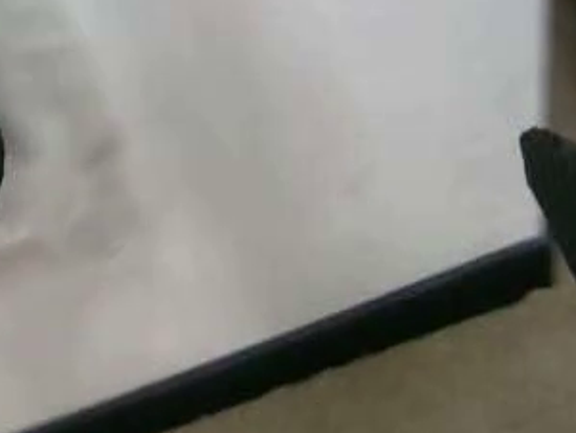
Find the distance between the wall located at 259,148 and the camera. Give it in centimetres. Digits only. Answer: 53.2
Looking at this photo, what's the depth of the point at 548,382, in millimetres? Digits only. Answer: 614
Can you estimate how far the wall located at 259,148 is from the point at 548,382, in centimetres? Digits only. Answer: 31.0
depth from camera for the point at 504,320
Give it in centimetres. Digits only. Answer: 66.2
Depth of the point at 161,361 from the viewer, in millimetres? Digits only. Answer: 612
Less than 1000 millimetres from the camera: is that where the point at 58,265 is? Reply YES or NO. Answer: YES.
